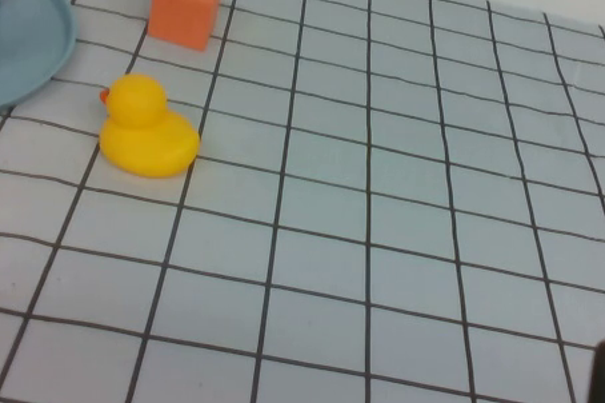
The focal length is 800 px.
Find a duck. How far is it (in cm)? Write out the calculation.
Position in the image: (145, 138)
Opposite edges: (108, 88), (174, 173)
Size in the image = √((174 − 108)² + (173 − 88)²) = 108 px
Real size ≈ 5.3 cm
Distance from the camera = focal length × real size / size in the image = 800 × 5.3 / 108 = 39.3 cm
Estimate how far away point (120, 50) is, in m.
0.480
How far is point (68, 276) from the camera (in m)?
0.355
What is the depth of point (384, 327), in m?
0.374
